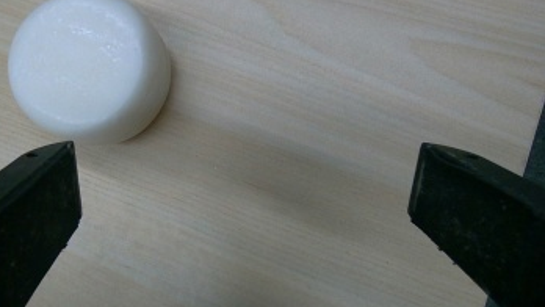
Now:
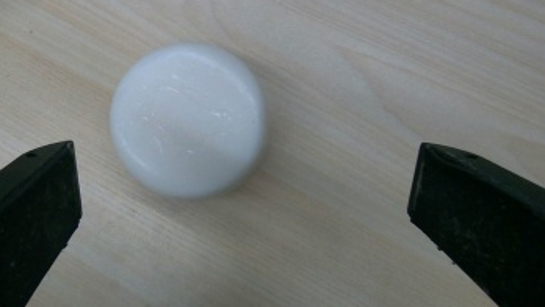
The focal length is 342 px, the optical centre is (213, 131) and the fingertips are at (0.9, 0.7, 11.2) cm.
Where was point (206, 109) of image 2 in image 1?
[90, 44]
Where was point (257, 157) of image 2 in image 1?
[146, 84]
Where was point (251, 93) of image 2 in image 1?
[131, 24]
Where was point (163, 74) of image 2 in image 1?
[50, 20]
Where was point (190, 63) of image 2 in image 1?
[74, 6]
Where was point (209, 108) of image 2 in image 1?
[92, 44]
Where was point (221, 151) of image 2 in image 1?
[109, 82]
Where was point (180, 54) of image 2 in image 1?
[65, 0]
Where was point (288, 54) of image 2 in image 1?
out of view
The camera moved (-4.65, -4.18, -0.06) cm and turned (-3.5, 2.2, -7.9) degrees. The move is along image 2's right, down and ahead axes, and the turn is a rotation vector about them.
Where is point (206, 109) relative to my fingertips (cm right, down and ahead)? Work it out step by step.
In image 1: (90, 44)
Lens distortion: small
With the camera's turn undone = (90, 44) rotated by (3.5, -2.2, 7.9) degrees = (88, 2)
Shift in x = 88 - 206 = -118 px
Pixels from centre = 88 - 213 = -125 px
Depth = (focal length * move right - pixels from centre * move ahead) / shift = (342 * (-4.65) - (-125) * (-0.06)) / (-118) = (-1590.3 - 7.5) / (-118) = -1597.8 / (-118) = 13.5 cm
Right of the camera = (x - centre x) * depth / focal length = (206 - 213) * 13.5 / 342 = -0.3 cm
Down from the camera = (y - centre y) * depth / focal length = (109 - 131) * 13.5 / 342 = -0.9 cm
From the fingertips = (right, down, depth) - fingertips = (-0.3, -0.9, 13.5) - (0.9, 0.7, 11.2) = (-1.2, -1.6, 2.3) cm
Is that point where the fingertips would close? no
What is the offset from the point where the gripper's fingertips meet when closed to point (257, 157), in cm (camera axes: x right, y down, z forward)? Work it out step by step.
In image 1: (146, 84)
Lens distortion: small
With the camera's turn undone = (146, 84) rotated by (3.5, -2.2, 7.9) degrees = (140, 52)
Shift in x = 140 - 257 = -117 px
Pixels from centre = 140 - 213 = -73 px
Depth = (focal length * move right - pixels from centre * move ahead) / shift = (342 * (-4.65) - (-73) * (-0.06)) / (-117) = (-1590.3 - 4.38) / (-117) = -1594.68 / (-117) = 13.6 cm
Right of the camera = (x - centre x) * depth / focal length = (257 - 213) * 13.6 / 342 = 1.7 cm
Down from the camera = (y - centre y) * depth / focal length = (157 - 131) * 13.6 / 342 = 1.0 cm
From the fingertips = (right, down, depth) - fingertips = (1.7, 1.0, 13.6) - (0.9, 0.7, 11.2) = (0.8, 0.3, 2.4) cm
Is that point where the fingertips would close? no
